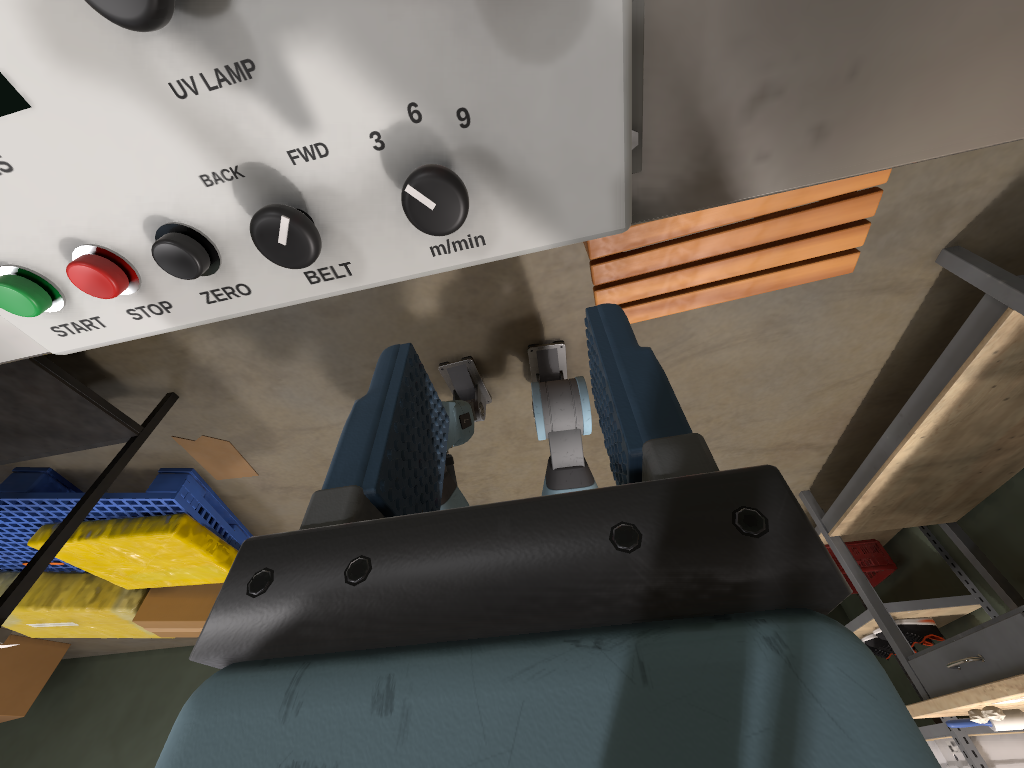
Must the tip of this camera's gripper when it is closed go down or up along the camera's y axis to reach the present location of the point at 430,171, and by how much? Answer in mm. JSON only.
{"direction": "up", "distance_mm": 84}

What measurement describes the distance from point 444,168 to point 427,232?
28 millimetres

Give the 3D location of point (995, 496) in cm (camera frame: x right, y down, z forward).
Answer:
(204.8, 47.7, 167.4)

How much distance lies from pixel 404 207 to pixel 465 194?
0.028m

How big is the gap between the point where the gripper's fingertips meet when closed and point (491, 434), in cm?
152.4

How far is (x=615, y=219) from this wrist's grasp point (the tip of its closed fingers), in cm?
12.1

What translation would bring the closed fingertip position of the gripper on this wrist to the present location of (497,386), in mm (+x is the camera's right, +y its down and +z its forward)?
(-52, 14, 1311)

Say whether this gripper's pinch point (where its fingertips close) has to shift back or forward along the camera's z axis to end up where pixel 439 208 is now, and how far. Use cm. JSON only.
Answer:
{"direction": "forward", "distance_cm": 4.4}

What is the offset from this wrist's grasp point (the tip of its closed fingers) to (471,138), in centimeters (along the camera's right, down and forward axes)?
(-1.7, -10.5, 4.5)

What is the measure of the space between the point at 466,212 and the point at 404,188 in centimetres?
2.8

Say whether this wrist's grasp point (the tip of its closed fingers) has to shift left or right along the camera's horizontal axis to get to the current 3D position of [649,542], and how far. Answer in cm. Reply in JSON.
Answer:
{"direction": "right", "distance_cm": 2.1}

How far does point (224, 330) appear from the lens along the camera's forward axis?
122.8 cm

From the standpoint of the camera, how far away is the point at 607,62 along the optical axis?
15.9 cm

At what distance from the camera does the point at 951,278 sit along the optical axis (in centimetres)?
118.9

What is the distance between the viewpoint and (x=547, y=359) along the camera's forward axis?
1.314 metres

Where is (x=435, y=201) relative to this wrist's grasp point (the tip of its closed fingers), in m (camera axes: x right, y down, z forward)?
(-0.033, -0.075, 0.042)

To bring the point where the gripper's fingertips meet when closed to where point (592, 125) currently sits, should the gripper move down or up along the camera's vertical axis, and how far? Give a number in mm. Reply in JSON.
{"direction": "up", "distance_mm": 109}

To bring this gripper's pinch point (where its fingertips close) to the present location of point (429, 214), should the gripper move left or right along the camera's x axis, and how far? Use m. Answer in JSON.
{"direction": "left", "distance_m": 0.036}

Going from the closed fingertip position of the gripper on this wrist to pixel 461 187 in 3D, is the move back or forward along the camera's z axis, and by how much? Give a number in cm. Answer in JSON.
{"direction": "forward", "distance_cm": 4.0}

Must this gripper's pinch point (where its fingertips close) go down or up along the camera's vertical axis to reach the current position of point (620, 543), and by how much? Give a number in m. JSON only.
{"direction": "down", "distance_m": 0.028}
